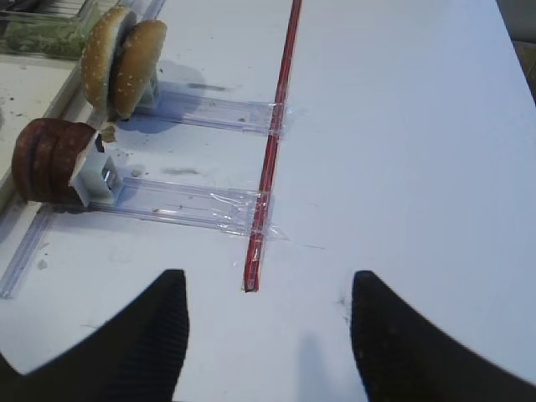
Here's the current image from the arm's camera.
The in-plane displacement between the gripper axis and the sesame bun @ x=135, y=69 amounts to 10.4cm left and 4.3cm up.
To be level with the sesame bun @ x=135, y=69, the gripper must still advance 23.4cm.
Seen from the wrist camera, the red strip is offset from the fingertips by 1.2cm left.
